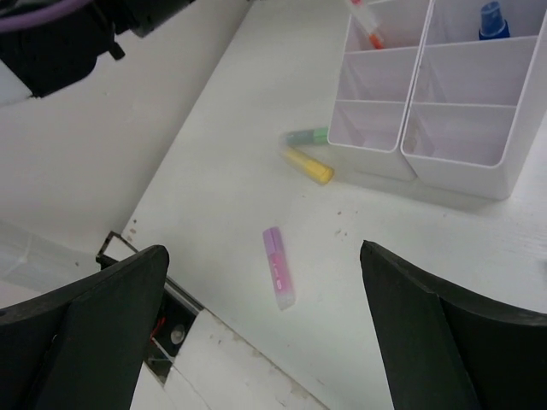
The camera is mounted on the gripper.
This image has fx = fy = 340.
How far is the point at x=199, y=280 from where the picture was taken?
0.557 metres

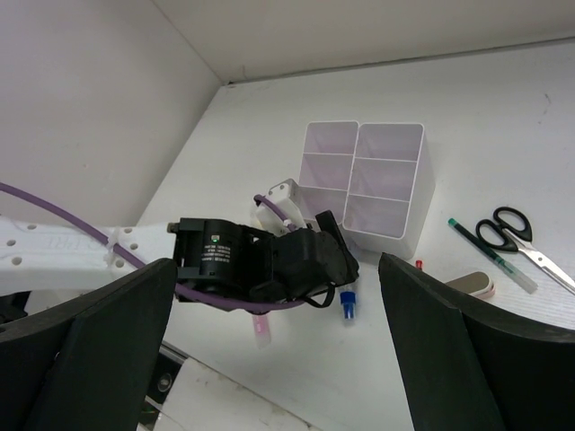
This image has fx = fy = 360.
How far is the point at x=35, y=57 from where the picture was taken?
0.745 metres

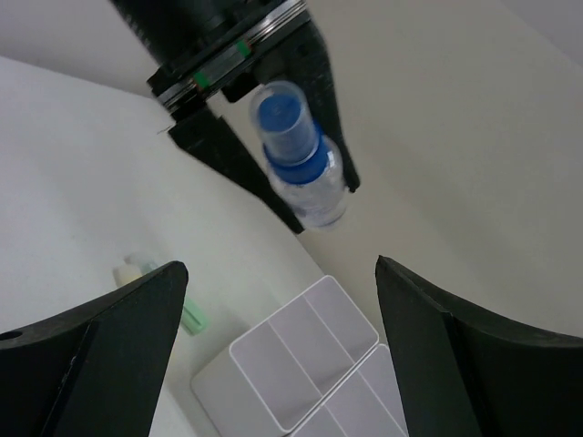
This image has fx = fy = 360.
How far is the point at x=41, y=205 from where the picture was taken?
0.378 metres

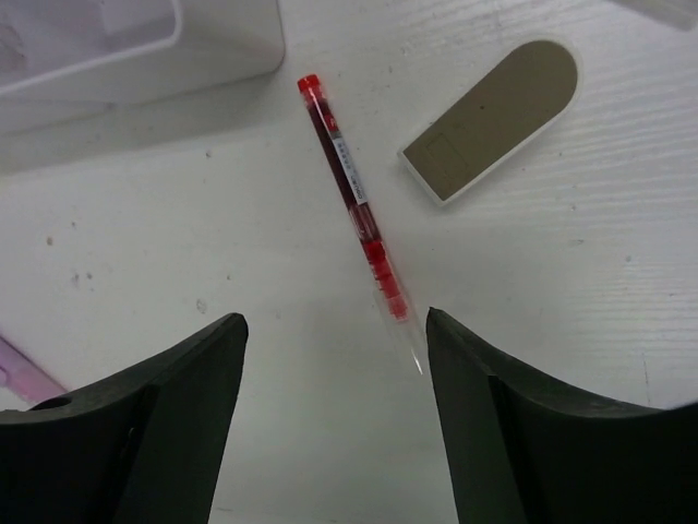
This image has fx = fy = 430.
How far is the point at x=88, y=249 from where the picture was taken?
0.252 metres

